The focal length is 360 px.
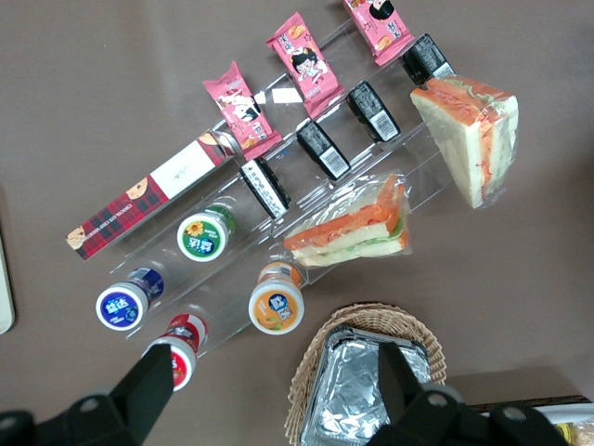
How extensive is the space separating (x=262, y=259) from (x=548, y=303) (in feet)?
1.606

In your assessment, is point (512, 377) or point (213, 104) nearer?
point (213, 104)

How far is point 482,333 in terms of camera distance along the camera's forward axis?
2.006 ft

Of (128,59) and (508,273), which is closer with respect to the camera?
(128,59)

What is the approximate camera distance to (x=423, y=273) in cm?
59.2

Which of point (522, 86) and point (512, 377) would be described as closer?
point (522, 86)

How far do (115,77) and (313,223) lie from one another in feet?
1.299

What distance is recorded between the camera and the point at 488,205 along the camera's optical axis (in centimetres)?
57.2

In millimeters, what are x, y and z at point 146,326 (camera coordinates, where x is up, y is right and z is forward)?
(-174, -262, 602)

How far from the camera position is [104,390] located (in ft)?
2.051

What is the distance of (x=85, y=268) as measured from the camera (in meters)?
0.585

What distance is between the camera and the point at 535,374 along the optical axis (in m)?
0.626

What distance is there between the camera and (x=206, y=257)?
15.99 inches

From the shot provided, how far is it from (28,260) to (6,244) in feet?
0.138

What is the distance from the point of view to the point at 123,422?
102 mm

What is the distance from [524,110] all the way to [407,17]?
0.230 meters

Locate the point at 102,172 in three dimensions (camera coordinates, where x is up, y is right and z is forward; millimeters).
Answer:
(80, -312, 558)

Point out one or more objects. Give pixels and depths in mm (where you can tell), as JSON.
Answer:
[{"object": "foil basket", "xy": [367, 386], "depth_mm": 568}, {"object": "red-lidded cup", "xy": [176, 358]}]
